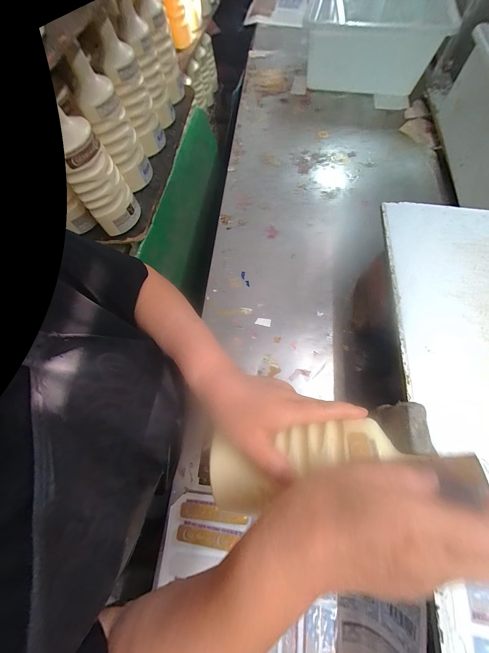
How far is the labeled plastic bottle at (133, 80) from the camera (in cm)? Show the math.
Opposite edges: (103, 21), (155, 155)
True span ~ 29.4 cm
Span in pixels = sqrt((155 - 103)**2 + (155 - 21)**2) = 144 px
Focal length ~ 240 px
Depth = focal length * true span / span in pixels = 240 * 29.4 / 144 = 49.0 cm
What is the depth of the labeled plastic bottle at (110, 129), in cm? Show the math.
Opposite edges: (73, 51), (142, 190)
True span ~ 29.2 cm
Span in pixels = sqrt((142 - 73)**2 + (190 - 51)**2) = 155 px
Depth = focal length * true span / span in pixels = 240 * 29.2 / 155 = 45.2 cm
